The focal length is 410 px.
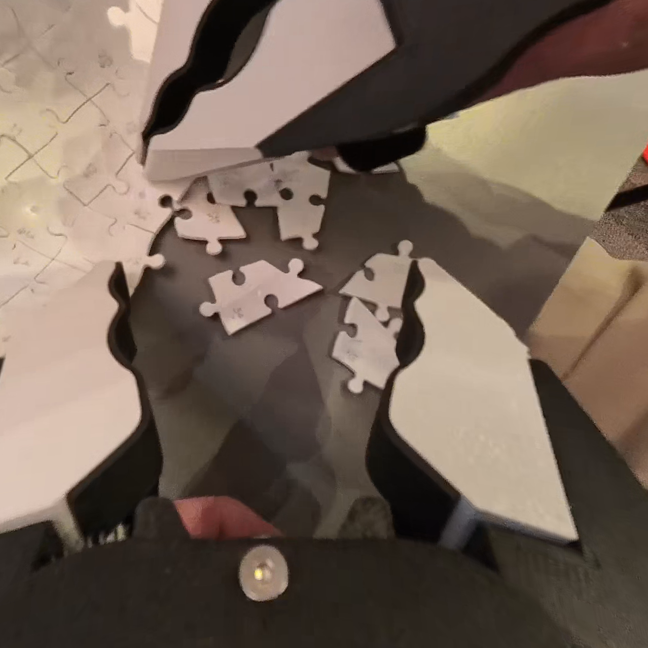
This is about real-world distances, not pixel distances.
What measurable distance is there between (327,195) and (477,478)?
0.132 metres

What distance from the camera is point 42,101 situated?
0.118 meters

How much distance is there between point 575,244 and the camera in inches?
8.30

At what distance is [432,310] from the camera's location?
4.07 inches

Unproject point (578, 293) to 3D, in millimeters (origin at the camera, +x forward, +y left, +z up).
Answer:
(241, -133, 19)

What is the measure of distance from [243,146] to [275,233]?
0.200ft

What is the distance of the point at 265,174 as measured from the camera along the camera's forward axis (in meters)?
0.163

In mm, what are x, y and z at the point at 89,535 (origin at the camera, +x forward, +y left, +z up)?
(64, 38, -33)

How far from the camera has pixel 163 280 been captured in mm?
147

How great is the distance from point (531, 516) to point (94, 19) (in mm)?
172

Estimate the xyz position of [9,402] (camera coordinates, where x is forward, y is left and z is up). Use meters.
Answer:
(0.069, 0.058, -0.014)

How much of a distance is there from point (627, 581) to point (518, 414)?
0.085ft

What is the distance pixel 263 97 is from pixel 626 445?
21.3cm

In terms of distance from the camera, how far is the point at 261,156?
10.3cm

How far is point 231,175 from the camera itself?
0.522 feet

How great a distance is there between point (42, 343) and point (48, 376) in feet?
0.037

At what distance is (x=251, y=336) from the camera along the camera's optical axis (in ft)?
0.511

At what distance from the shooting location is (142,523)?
5.6cm
